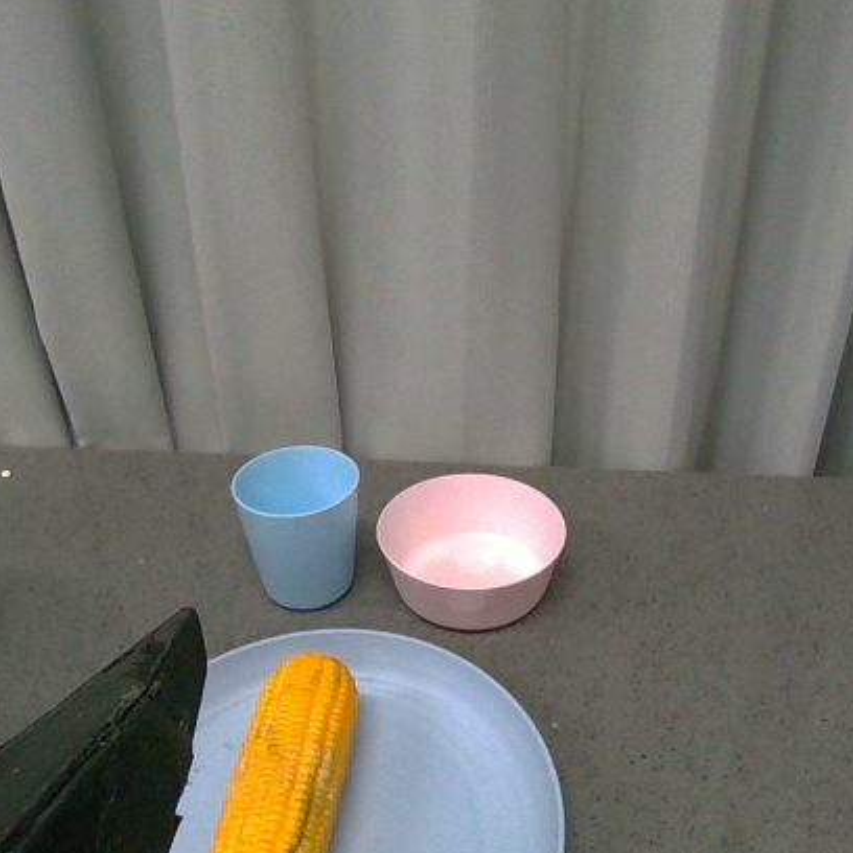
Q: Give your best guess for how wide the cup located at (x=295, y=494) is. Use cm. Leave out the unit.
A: 6.6
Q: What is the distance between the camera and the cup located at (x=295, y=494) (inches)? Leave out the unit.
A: 21.7
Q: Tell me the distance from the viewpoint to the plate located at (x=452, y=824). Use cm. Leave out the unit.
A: 39.2
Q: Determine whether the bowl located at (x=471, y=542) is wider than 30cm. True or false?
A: False
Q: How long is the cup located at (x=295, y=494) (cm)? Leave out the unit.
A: 10.5
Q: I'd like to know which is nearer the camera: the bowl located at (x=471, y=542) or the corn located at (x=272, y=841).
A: corn
